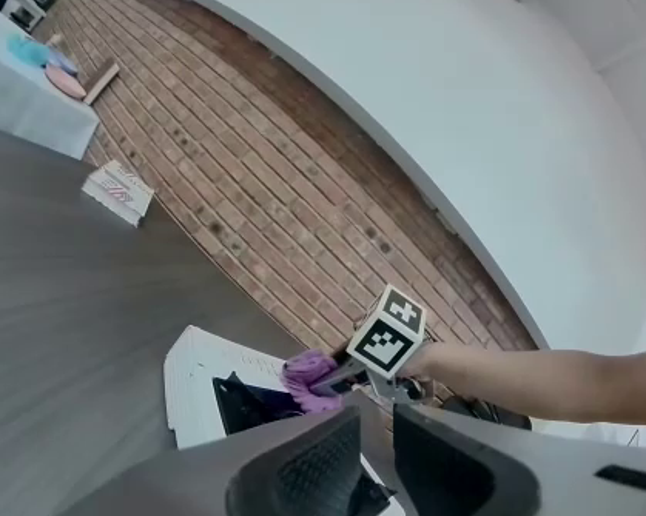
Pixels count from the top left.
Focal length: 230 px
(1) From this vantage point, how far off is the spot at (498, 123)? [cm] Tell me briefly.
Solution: 65.5 centimetres or so.
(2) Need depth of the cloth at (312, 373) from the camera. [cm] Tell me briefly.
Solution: 31.8 centimetres or so.
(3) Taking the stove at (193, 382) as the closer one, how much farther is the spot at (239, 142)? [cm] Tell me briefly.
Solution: About 58.5 centimetres.
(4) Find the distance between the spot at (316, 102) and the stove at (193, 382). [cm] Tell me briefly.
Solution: It comes to 91.9 centimetres.
